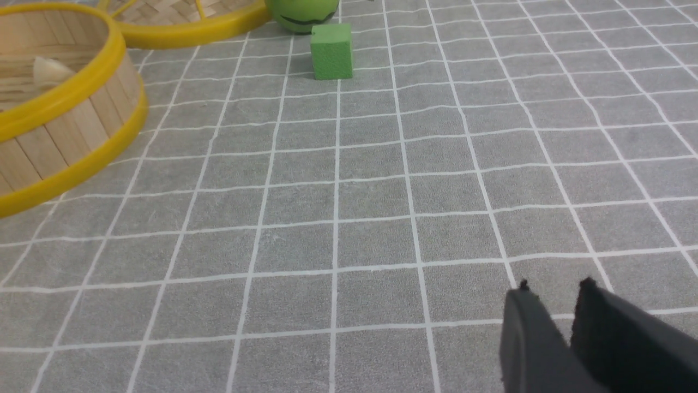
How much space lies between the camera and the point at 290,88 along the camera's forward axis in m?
0.437

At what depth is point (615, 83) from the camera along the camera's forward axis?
1.331ft

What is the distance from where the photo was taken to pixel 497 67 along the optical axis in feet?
1.436

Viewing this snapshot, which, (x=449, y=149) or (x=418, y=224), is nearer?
(x=418, y=224)

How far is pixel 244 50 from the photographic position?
0.498 metres

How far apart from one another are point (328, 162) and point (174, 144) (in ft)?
0.415

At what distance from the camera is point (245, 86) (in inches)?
17.51

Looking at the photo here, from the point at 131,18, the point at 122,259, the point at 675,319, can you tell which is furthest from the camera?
the point at 131,18

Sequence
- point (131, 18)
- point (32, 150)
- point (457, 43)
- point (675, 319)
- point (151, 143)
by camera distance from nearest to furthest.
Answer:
1. point (675, 319)
2. point (32, 150)
3. point (151, 143)
4. point (457, 43)
5. point (131, 18)

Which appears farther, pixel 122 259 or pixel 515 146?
pixel 515 146

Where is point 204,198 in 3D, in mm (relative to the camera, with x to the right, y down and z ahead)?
(-105, -5, 337)

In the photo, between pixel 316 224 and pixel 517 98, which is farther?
pixel 517 98

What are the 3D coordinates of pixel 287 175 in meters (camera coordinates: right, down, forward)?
(-0.051, -0.021, 0.348)

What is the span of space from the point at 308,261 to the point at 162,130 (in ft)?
0.644

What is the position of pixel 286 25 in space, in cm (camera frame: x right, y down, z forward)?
(-7.5, -18.3, 50.6)

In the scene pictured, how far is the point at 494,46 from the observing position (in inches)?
18.38

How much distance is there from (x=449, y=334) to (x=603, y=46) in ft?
1.129

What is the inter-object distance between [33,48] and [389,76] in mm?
331

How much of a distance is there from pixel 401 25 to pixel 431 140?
0.206 m

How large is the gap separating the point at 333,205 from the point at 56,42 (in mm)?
336

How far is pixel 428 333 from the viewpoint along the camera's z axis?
246mm

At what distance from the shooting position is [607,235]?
285mm

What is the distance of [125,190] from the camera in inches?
13.72
